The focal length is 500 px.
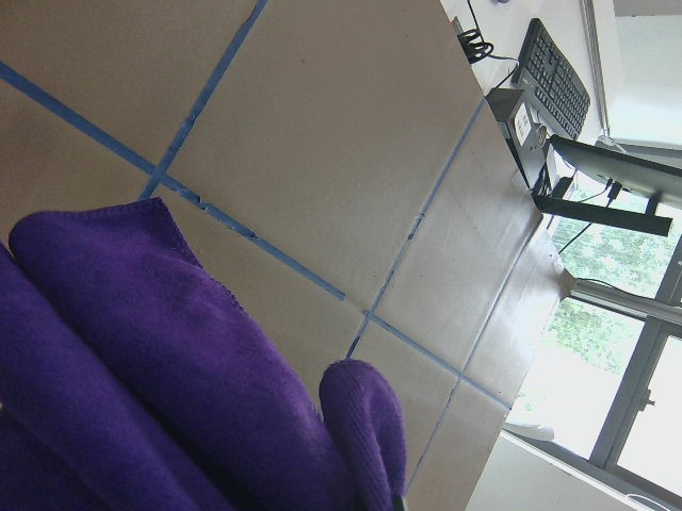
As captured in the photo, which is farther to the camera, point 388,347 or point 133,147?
point 388,347

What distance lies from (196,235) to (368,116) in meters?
0.268

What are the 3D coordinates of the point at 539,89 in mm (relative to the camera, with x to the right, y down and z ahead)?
(451, -384, 1128)

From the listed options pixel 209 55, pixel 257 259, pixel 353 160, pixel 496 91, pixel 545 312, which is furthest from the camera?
pixel 545 312

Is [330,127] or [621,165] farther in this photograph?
[621,165]

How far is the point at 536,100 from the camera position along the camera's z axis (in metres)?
1.131

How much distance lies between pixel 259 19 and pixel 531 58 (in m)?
0.788

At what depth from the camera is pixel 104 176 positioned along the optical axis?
410 millimetres

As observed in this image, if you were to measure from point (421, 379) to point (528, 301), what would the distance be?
0.440 metres

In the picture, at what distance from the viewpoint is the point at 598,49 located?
1324 millimetres

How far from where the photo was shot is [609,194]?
3.724ft

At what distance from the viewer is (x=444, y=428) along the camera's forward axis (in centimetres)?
106.2

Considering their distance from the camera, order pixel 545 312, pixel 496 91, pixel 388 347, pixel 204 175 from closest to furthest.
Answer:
pixel 204 175 < pixel 388 347 < pixel 496 91 < pixel 545 312

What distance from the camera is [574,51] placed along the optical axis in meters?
1.243

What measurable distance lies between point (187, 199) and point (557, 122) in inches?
42.61

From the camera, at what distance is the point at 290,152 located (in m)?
0.546

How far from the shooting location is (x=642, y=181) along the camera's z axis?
3.093 feet

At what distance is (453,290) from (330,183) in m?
0.406

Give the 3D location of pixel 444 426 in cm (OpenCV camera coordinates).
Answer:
(22.0, 35.9, 105.8)

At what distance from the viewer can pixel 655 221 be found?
1.026 meters

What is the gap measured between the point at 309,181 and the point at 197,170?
0.146m

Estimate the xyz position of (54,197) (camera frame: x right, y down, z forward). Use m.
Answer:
(-0.225, -0.048, 0.388)
